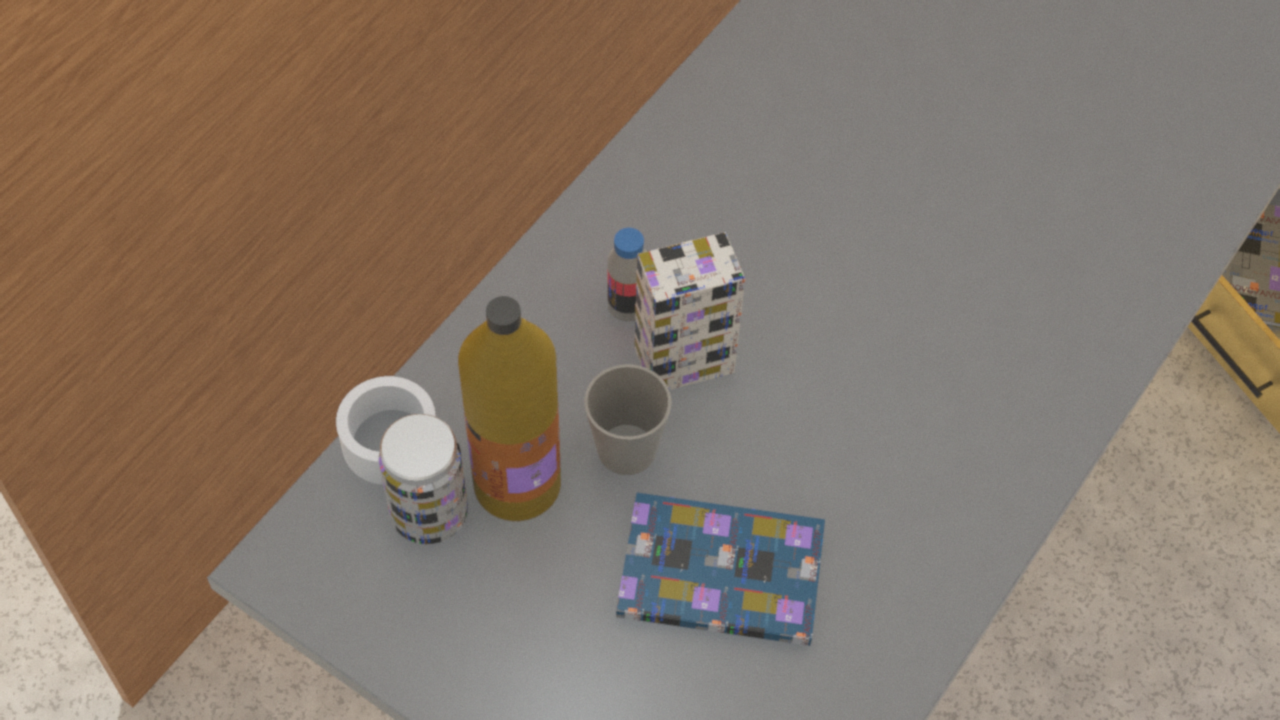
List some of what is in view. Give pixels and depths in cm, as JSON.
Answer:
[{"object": "jar", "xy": [423, 479], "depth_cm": 170.3}, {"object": "cup", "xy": [627, 414], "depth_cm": 187.2}]

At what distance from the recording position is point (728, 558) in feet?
5.886

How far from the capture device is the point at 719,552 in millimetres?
1797

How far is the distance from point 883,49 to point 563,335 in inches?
21.35

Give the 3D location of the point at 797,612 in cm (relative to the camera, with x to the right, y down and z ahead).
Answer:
(15.0, 24.1, 176.5)

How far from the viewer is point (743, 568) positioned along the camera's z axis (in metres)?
1.789

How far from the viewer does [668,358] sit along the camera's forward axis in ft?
6.095

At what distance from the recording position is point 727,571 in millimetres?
1787

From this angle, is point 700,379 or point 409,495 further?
point 700,379

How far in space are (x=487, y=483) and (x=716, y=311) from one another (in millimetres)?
279

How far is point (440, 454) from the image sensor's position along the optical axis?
67.51 inches

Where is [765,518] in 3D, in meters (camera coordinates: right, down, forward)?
(0.123, 0.156, 1.818)

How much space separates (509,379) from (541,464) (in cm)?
15.5

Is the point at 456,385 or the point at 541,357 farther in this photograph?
the point at 456,385

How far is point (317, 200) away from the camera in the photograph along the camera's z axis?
226.9 cm

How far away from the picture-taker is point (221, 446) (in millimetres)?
2388

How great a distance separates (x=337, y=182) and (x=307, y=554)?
634 millimetres

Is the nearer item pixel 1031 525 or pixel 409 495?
pixel 409 495
